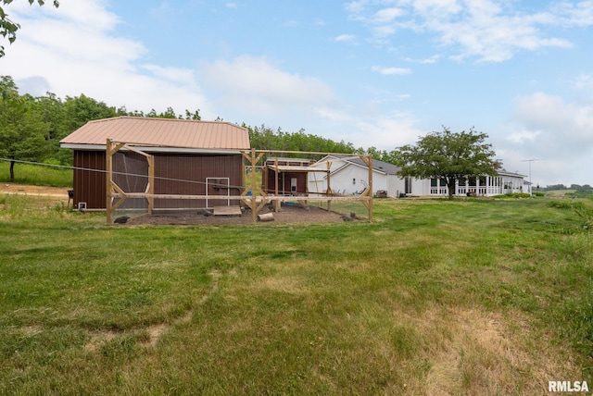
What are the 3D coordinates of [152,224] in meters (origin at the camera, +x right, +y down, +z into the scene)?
(-4.69, 0.86, 9.82)

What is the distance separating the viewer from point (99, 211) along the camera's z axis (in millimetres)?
13031

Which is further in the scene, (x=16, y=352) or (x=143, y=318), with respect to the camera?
(x=143, y=318)

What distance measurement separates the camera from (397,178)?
29.9m

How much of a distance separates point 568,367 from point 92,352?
3.62 meters

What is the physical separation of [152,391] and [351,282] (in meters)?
2.69

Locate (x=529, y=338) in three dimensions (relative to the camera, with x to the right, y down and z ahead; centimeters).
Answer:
(203, 122, 263)

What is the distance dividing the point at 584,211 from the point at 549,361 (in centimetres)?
1010

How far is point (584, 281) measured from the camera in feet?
12.8

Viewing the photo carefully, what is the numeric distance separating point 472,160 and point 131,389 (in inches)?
1067

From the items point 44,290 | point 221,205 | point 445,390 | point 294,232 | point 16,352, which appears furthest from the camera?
point 221,205

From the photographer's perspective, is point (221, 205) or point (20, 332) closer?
point (20, 332)

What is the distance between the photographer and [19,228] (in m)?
8.20

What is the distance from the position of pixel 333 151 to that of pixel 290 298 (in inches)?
2305

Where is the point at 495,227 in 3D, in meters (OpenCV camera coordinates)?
(6.19, 0.91, 9.41)

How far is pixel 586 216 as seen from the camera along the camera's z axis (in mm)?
8266

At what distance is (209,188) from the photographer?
13.6 meters

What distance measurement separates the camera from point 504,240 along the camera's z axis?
23.3 feet

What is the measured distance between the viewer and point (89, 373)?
2131 mm

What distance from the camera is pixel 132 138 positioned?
46.0 ft

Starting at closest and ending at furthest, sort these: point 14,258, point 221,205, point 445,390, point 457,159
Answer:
point 445,390 → point 14,258 → point 221,205 → point 457,159

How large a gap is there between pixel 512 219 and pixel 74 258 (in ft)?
43.9

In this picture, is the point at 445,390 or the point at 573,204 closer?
the point at 445,390
